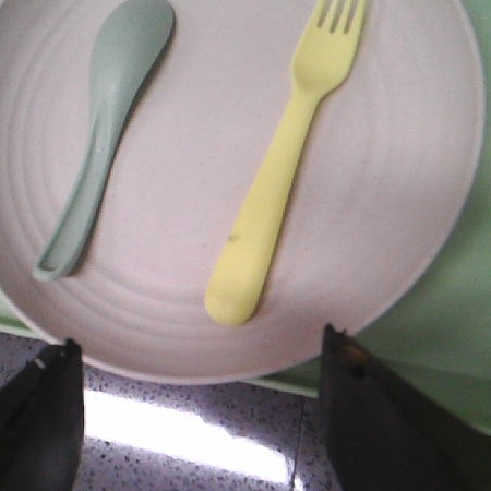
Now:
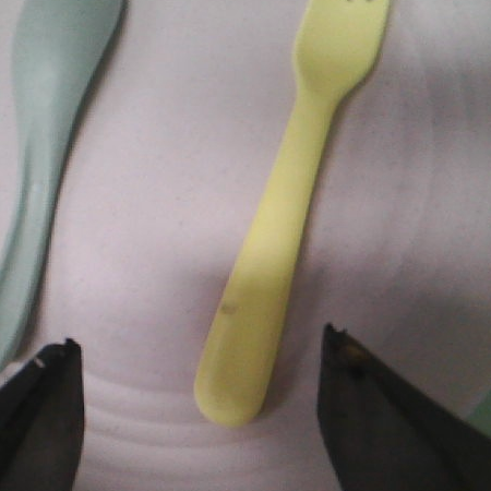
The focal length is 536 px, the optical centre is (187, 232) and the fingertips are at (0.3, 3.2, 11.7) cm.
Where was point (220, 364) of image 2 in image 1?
[224, 280]
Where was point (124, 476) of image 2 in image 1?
[149, 354]
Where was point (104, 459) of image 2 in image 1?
[134, 345]
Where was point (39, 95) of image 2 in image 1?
[108, 85]
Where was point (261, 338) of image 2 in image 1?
[256, 261]
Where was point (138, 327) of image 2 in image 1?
[165, 256]
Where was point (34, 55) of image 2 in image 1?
[107, 56]
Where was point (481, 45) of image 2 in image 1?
[422, 66]
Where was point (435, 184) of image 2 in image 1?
[389, 161]
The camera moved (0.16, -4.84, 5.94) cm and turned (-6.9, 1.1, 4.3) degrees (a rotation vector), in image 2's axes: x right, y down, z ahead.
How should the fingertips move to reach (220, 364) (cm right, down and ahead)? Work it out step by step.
Match in image 1: (224, 280)
Lens distortion: small
With the camera's turn undone = (224, 280) rotated by (6.9, -1.1, -4.3) degrees = (215, 213)
Shift in y = 213 - 364 = -151 px
Pixels from centre = 213 - 232 = -19 px
Depth = (focal length * move down - pixels from centre * move ahead) / shift = (536 * (-4.84) - (-19) * 5.94) / (-151) = (-2594.24 - (-112.86)) / (-151) = -2481.38 / (-151) = 16.4 cm
Right of the camera = (x - centre x) * depth / focal length = (220 - 187) * 16.4 / 536 = 1.0 cm
Down from the camera = (y - centre y) * depth / focal length = (364 - 232) * 16.4 / 536 = 4.0 cm
Offset = (right, down, depth) - fingertips = (1.0, 4.0, 16.4) - (0.3, 3.2, 11.7) = (0.7, 0.8, 4.7) cm
Between the fingers? no
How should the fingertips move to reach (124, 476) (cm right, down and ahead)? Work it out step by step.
Match in image 1: (149, 354)
Lens distortion: small
With the camera's turn undone = (149, 354) rotated by (6.9, -1.1, -4.3) degrees = (146, 291)
Shift in y = 291 - 476 = -185 px
Pixels from centre = 291 - 232 = 59 px
Depth = (focal length * move down - pixels from centre * move ahead) / shift = (536 * (-4.84) - 59 * 5.94) / (-185) = (-2594.24 - 350.46) / (-185) = -2944.7 / (-185) = 15.9 cm
Right of the camera = (x - centre x) * depth / focal length = (124 - 187) * 15.9 / 536 = -1.9 cm
Down from the camera = (y - centre y) * depth / focal length = (476 - 232) * 15.9 / 536 = 7.2 cm
Offset = (right, down, depth) - fingertips = (-1.9, 7.2, 15.9) - (0.3, 3.2, 11.7) = (-2.2, 4.0, 4.2) cm
Between the fingers? no
